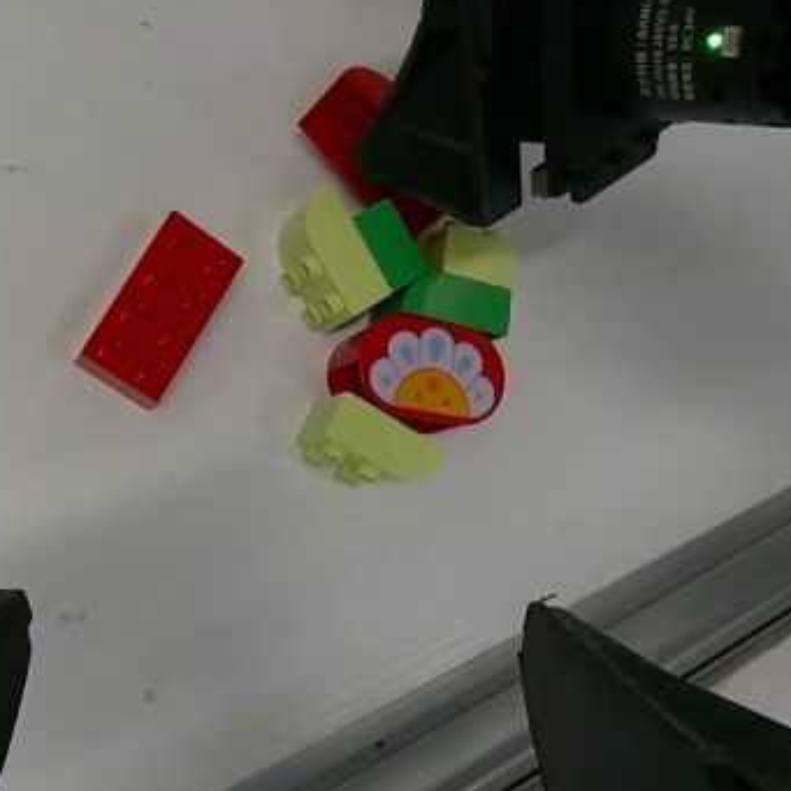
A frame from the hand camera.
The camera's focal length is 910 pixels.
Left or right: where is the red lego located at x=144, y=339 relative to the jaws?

left

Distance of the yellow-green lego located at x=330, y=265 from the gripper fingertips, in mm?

215

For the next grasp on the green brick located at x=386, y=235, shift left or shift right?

right

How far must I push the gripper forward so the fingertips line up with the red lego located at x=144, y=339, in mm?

167

